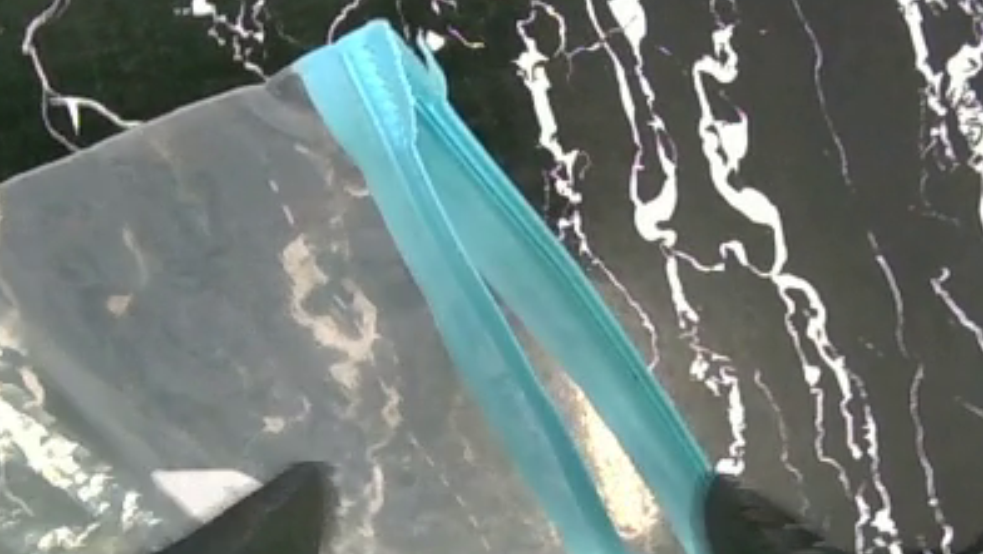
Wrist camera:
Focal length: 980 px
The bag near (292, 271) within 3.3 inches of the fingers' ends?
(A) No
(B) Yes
A
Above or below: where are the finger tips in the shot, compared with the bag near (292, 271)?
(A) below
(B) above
A
